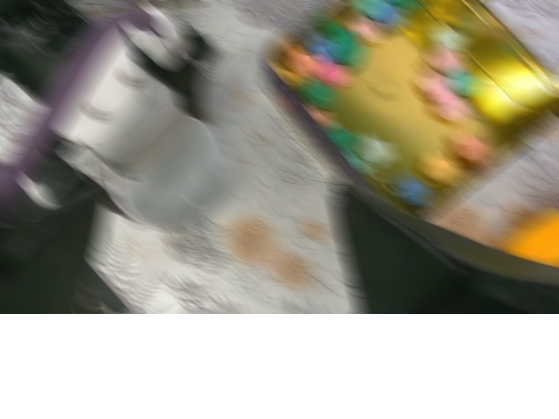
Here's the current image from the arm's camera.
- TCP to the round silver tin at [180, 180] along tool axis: 0.079 meters
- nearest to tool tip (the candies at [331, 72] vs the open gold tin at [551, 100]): the candies
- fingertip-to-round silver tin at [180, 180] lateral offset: 0.027 meters to the left
